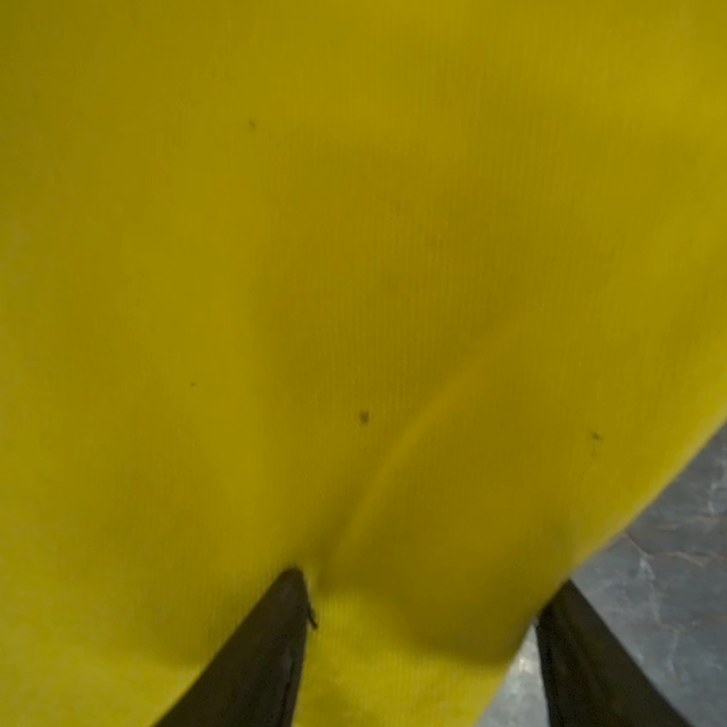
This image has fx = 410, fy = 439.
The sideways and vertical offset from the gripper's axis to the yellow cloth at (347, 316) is 1 in to the left and 2 in up.
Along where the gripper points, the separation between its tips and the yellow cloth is 1 in.
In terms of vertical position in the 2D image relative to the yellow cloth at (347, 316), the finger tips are further down.
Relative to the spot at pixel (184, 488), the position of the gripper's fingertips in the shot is lower.
